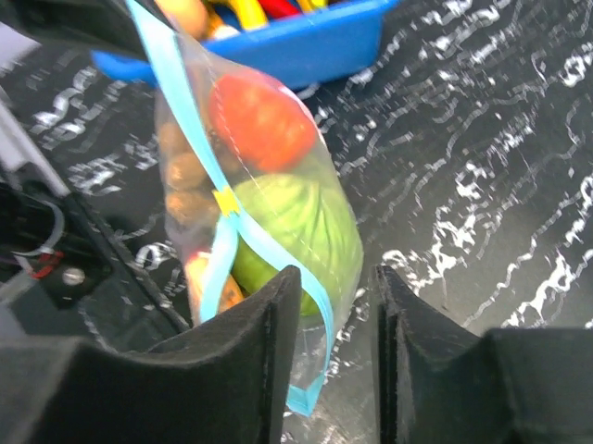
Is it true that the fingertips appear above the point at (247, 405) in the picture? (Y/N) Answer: Y
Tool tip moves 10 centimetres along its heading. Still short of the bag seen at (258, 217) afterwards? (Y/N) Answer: N
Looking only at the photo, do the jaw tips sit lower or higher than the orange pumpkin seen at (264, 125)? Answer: lower
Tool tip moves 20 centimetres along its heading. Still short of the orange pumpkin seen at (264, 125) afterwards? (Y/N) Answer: N
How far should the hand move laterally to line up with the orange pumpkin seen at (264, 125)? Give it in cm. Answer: left 4.3
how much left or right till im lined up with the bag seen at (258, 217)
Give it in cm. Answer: left 4.1
